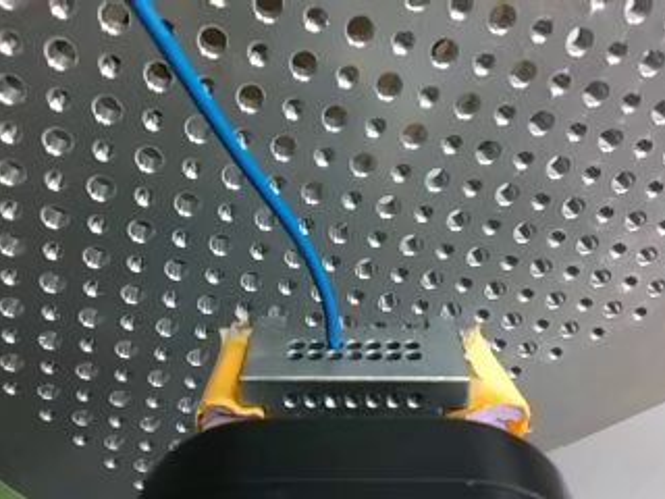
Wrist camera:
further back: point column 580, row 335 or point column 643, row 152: Point column 580, row 335.
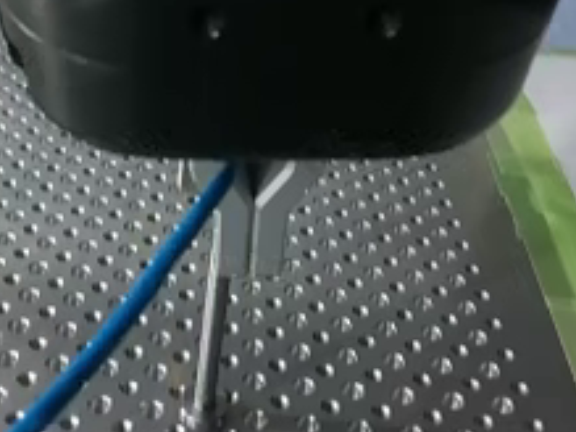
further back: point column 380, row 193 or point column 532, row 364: Point column 380, row 193.
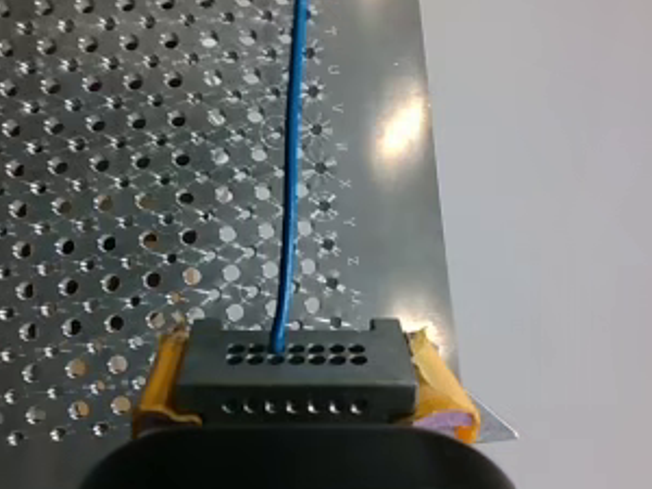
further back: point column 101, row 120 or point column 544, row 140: Point column 544, row 140.
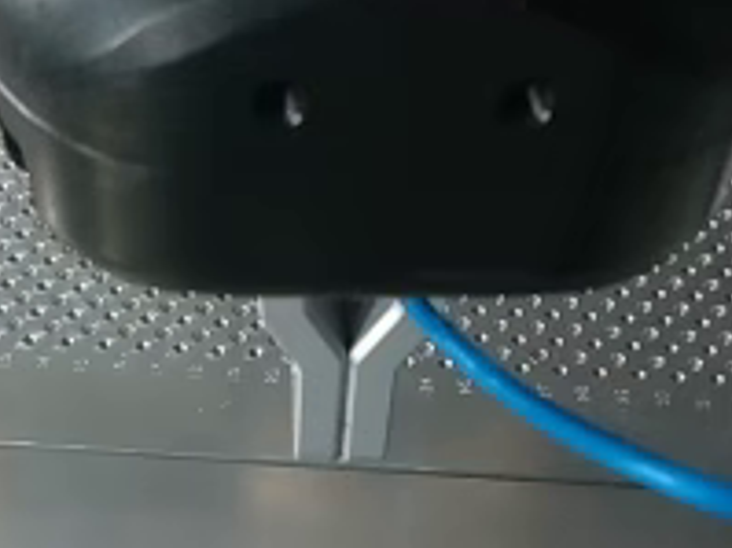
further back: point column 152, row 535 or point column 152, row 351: Point column 152, row 351.
